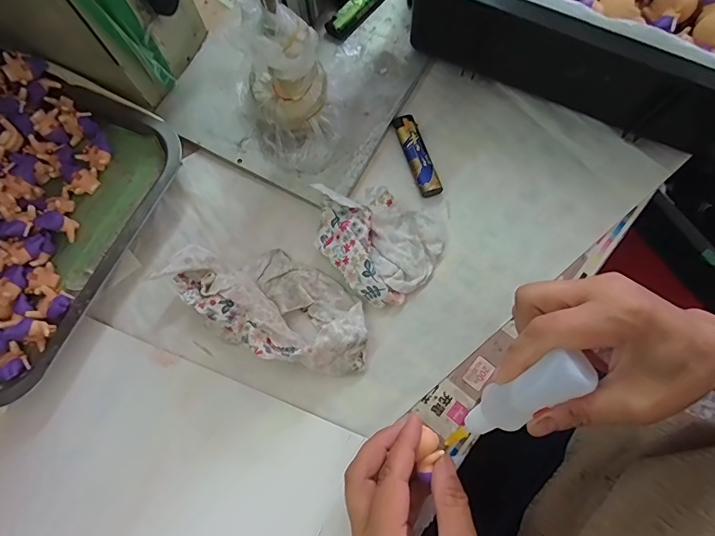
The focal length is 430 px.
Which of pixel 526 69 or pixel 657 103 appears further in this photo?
pixel 526 69

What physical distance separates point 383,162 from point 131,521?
35.0 cm

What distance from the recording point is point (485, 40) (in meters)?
0.350

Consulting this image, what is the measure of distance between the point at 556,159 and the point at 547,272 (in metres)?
0.107

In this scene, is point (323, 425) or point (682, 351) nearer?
point (682, 351)

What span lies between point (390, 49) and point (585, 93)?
0.179 m

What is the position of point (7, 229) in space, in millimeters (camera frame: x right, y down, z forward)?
(-274, -30, 331)

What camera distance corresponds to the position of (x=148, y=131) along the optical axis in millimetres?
375

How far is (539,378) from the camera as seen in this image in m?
0.235

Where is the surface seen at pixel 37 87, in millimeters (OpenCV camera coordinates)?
(-283, -160, 375)

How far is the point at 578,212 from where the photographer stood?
1.210 feet

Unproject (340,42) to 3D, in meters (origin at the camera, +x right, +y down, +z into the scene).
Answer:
(-0.017, -0.219, 0.414)

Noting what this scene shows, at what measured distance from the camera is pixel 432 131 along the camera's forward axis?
39.3cm

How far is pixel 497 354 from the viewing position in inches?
13.47

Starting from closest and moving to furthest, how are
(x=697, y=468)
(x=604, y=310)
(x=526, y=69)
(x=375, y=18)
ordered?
(x=604, y=310)
(x=697, y=468)
(x=526, y=69)
(x=375, y=18)

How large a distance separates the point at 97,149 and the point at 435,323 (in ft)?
1.081

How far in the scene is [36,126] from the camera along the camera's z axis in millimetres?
366

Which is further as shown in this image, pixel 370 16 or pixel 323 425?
pixel 370 16

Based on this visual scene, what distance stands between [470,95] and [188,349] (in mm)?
341

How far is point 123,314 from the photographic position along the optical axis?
1.163ft

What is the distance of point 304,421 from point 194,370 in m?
0.099

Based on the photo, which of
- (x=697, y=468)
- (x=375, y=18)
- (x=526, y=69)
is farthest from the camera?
(x=375, y=18)

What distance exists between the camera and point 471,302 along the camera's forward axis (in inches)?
13.79
